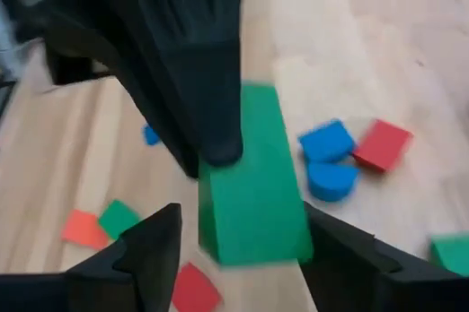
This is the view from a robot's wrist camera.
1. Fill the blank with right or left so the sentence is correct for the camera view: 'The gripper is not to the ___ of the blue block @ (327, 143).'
right
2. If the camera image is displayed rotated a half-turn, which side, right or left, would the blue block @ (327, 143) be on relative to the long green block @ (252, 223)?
left
